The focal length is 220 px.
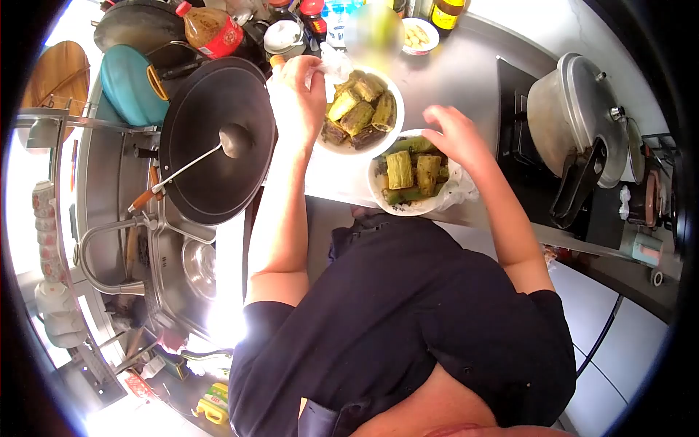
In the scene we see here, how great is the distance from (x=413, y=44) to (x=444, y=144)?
32.1 centimetres

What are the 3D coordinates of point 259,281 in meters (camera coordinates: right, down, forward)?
(-0.124, 0.107, 0.283)

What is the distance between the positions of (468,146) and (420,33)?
35.1 cm

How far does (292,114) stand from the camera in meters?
0.252

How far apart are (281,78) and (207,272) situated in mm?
916

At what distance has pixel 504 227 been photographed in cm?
28.8

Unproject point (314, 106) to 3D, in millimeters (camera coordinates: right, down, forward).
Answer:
(-41, -120, 253)

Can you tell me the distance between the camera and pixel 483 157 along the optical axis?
29.9 centimetres

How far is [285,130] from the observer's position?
271 millimetres

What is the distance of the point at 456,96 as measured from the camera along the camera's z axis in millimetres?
487

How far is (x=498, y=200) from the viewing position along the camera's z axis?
29.2cm

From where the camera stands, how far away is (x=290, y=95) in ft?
0.782

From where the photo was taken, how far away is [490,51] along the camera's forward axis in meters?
0.428

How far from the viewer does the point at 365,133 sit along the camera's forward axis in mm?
449

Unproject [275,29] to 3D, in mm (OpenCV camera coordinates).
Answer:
(-174, -424, 396)
